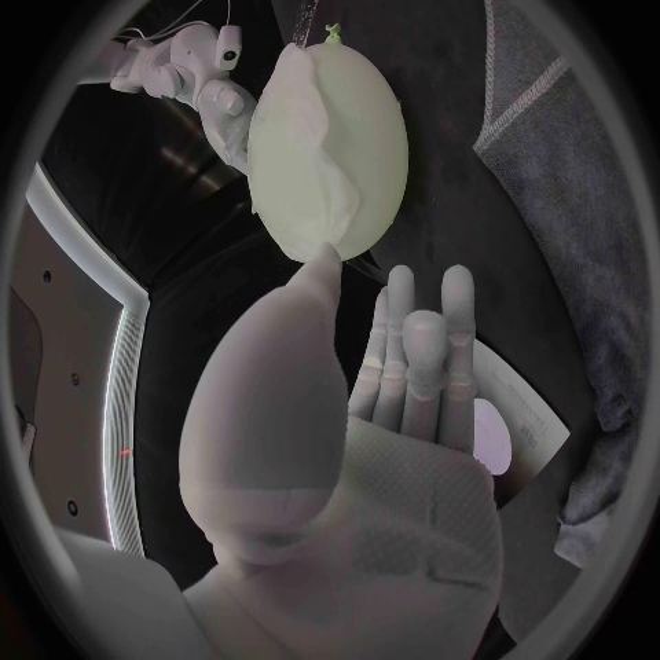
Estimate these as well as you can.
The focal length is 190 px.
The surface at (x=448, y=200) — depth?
It's about 12.1 cm away.
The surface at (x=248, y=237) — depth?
It's about 81.4 cm away.
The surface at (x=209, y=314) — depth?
It's about 74.3 cm away.
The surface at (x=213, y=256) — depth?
It's about 84.2 cm away.
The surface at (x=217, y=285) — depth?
It's about 77.8 cm away.
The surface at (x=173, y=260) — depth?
It's about 87.7 cm away.
